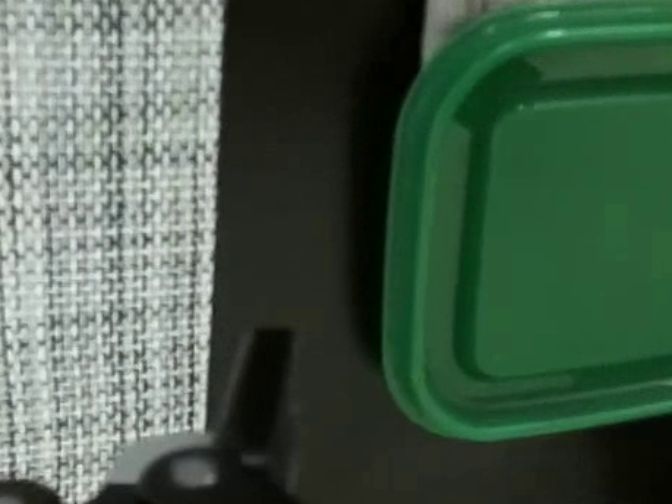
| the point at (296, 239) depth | 0.195 meters. |
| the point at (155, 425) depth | 0.204 meters. |
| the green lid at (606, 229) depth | 0.199 meters. |
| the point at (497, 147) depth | 0.185 meters. |
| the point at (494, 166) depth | 0.187 meters. |
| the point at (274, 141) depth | 0.186 meters. |
